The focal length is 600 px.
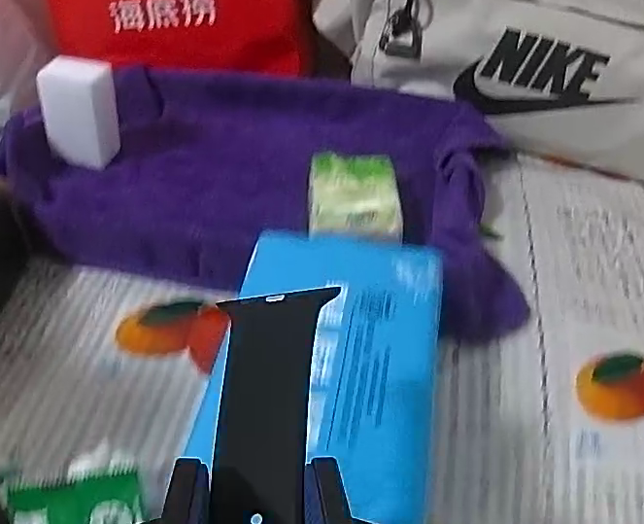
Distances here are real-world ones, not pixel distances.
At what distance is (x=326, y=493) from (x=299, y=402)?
2.8cm

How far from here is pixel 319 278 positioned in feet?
0.85

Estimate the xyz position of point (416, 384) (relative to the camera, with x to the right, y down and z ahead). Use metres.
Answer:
(0.035, 0.045, 0.217)

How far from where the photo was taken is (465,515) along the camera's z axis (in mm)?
234

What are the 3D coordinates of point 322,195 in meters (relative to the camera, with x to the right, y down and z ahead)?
(0.000, -0.040, 0.358)

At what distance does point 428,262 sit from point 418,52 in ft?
0.74

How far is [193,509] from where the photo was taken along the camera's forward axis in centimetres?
9.1

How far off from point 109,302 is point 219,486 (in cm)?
24.8

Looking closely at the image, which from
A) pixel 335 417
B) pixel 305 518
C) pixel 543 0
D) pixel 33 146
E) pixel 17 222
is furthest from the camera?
pixel 33 146

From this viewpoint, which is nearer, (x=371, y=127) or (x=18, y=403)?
(x=18, y=403)

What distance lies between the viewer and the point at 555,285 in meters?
0.34

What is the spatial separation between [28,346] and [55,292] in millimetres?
44

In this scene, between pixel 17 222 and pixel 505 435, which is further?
pixel 17 222

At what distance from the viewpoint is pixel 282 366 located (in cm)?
12.8

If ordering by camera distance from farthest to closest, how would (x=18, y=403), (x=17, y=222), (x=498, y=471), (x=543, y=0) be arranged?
(x=543, y=0)
(x=17, y=222)
(x=18, y=403)
(x=498, y=471)

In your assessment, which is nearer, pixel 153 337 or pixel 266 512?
pixel 266 512

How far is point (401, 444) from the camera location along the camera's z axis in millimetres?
196

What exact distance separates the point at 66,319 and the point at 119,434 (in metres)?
0.09

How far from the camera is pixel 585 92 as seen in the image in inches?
15.83

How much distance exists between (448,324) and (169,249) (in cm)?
15.8

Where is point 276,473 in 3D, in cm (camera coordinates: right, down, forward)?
(-0.9, 4.2, 11.3)

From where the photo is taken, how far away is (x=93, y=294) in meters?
0.34

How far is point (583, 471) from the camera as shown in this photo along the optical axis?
24.7 cm
